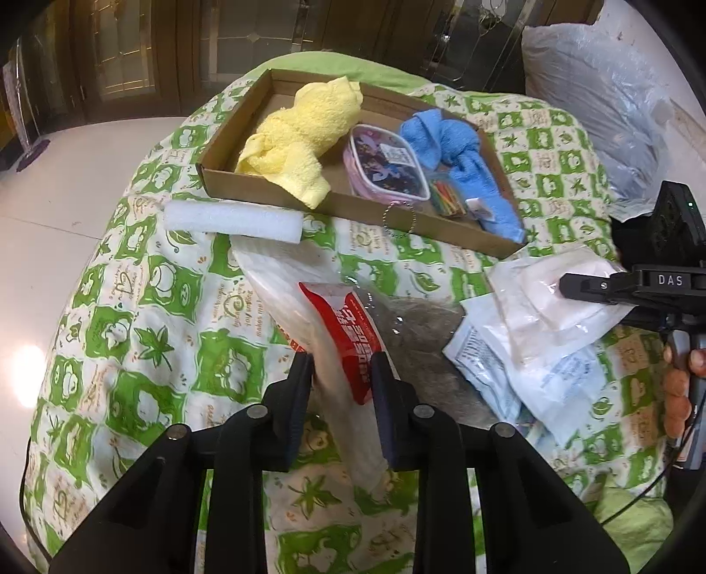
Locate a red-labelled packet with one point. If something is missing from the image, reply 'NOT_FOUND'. x=348, y=340
